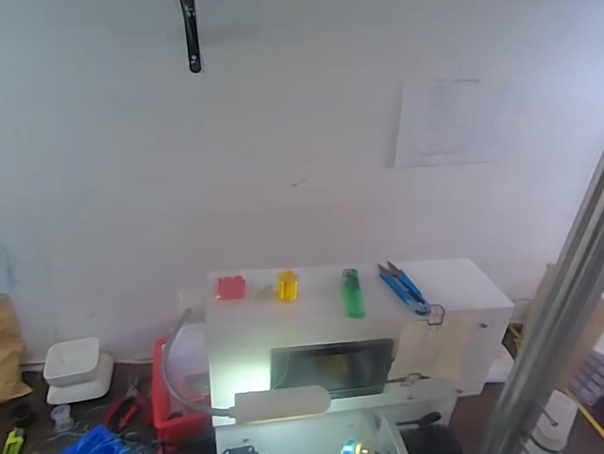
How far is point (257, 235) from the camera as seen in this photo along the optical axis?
73.2 cm

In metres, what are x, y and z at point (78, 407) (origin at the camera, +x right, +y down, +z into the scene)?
(-0.374, 0.301, 0.676)

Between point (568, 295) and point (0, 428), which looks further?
point (0, 428)

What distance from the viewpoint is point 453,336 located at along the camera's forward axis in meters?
0.462

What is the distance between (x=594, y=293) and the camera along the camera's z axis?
1.124ft

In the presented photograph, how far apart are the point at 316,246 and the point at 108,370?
1.441 feet

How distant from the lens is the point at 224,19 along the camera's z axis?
0.572 m

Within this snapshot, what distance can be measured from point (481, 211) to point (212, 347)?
1.862 ft

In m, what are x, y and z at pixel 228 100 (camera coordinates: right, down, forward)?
(-0.117, -0.201, 0.629)

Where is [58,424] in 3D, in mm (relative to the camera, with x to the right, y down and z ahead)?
(-393, 319, 653)

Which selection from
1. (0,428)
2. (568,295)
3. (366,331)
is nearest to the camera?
(568,295)

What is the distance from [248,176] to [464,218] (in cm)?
41.9

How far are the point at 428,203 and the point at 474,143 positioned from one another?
0.449ft

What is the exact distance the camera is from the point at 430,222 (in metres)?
0.778

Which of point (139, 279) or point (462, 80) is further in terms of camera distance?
point (139, 279)

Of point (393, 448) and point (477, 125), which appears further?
point (477, 125)

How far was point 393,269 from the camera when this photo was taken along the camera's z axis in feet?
1.662

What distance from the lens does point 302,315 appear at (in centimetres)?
44.7

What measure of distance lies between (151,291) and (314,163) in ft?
1.255

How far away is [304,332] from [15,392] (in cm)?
58.9

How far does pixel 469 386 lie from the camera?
52.3cm

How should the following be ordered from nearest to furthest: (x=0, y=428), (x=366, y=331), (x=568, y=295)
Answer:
1. (x=568, y=295)
2. (x=366, y=331)
3. (x=0, y=428)

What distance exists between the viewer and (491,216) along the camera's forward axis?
74.8 cm
